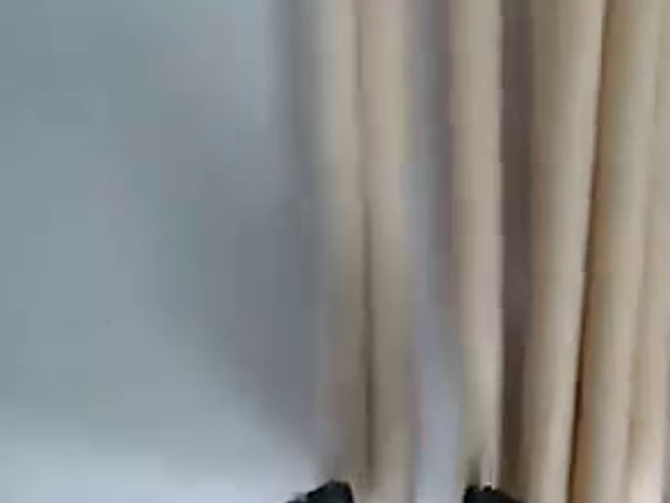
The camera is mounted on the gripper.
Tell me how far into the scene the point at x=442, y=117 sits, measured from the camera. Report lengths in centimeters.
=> about 12.5 cm
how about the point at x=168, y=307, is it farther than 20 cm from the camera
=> no
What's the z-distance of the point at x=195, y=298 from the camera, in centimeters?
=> about 13.7 cm
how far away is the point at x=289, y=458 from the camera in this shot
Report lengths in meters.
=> about 0.143 m
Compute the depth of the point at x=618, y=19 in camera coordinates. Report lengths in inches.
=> about 4.8 in
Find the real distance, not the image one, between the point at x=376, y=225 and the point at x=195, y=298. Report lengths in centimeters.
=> about 2.7 cm
